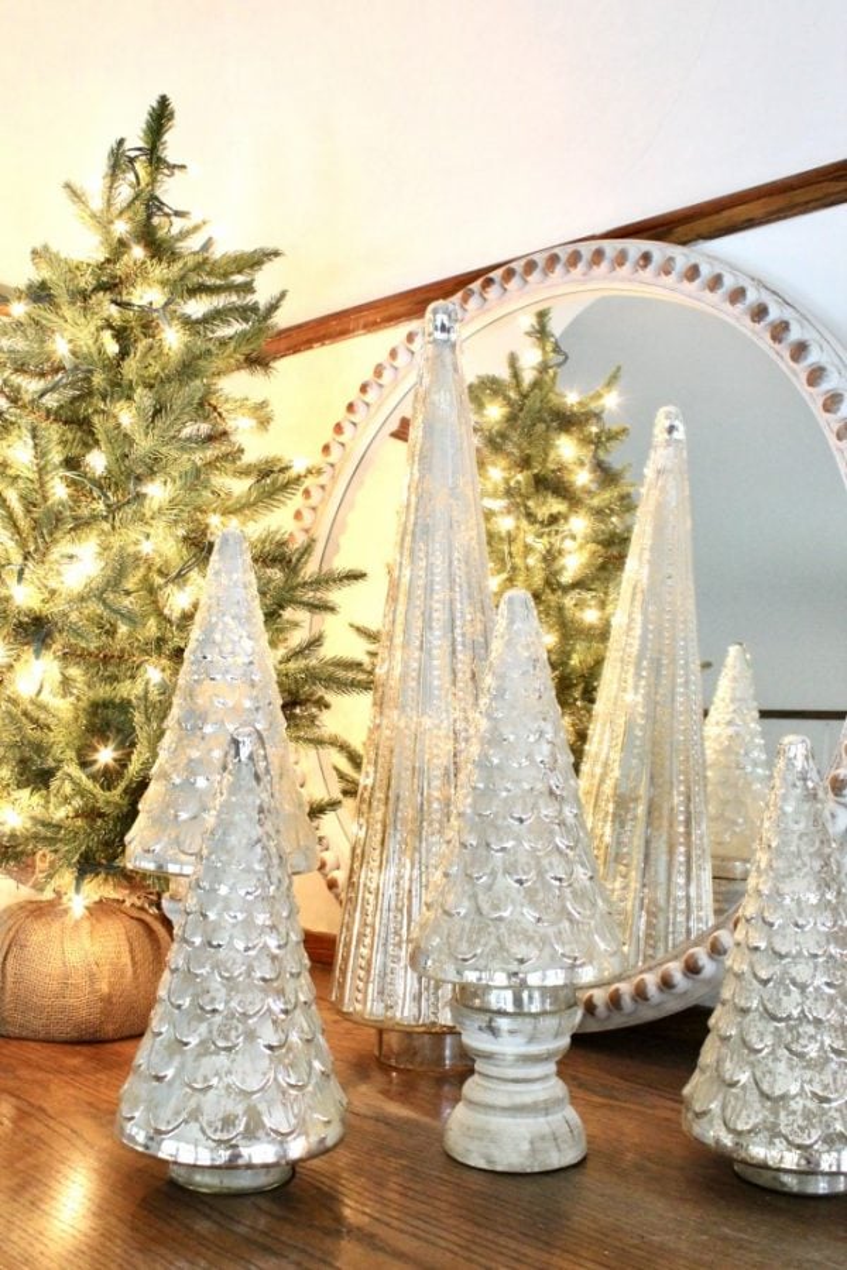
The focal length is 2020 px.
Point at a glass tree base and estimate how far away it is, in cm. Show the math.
Position in the image: (230, 1178)
Edge pixels: (171, 1178), (292, 1176)
Size in the image = √((292 − 171)² + (1178 − 1176)²) = 121 px
Actual size ≈ 6.4 cm
Distance = focal length × actual size / size in the image = 2020 × 6.4 / 121 = 106.8 cm
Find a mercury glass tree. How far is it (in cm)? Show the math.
Position in the image: (418, 710)
Edge pixels: (384, 1054), (452, 304)
Size in the image = √((452 − 384)² + (1054 − 304)²) = 753 px
Actual size ≈ 49.6 cm
Distance = focal length × actual size / size in the image = 2020 × 49.6 / 753 = 133.1 cm
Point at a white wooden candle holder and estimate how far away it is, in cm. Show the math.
Position in the image: (515, 1081)
Edge pixels: (514, 988), (515, 1171)
Size in the image = √((515 − 514)² + (1171 − 988)²) = 183 px
Actual size ≈ 10.1 cm
Distance = focal length × actual size / size in the image = 2020 × 10.1 / 183 = 111.5 cm
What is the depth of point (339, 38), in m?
1.720
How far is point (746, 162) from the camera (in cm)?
143.2
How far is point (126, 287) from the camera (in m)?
1.550
